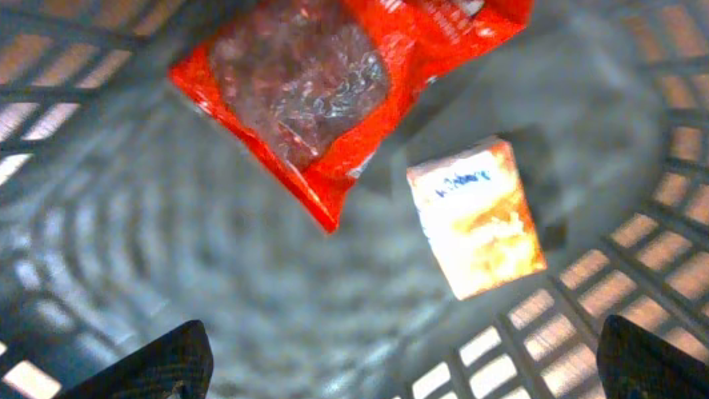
measured fingertip distance to the red bag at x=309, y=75 (millimetres) = 120
